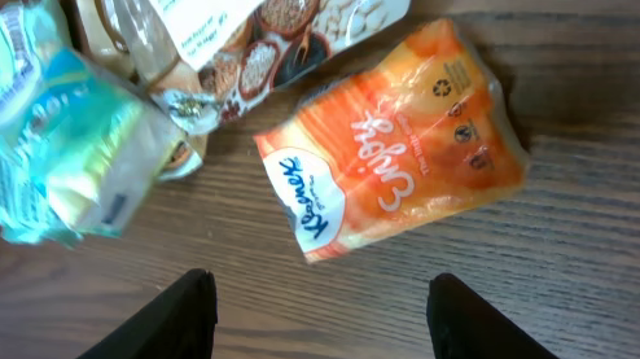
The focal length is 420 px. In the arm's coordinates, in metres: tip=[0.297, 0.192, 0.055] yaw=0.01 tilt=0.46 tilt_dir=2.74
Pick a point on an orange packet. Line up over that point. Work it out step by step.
Orange packet: pixel (397, 153)
Going straight down, the gripper lands at: (374, 226)
Offset right in the image: about 0.006 m
Offset up in the image: about 0.024 m
Image right, in the arm's axes = (cos(yaw), sin(yaw)) = (cos(0.01), sin(0.01)) = (1.000, 0.010)
Image up, in the arm's axes = (-sin(yaw), cos(yaw)) = (-0.010, 1.000)
Move = offset right * image right + offset up * image up = 0.006 * (1.000, 0.010) + 0.024 * (-0.010, 1.000) = (0.006, 0.024) m
Target = tip + move = (0.297, 0.192) + (0.006, 0.024) = (0.303, 0.216) m
Distance to move = sqrt(0.006^2 + 0.024^2) = 0.025 m
Already lined up (within 0.02 m)? 0.025 >= 0.02, so no
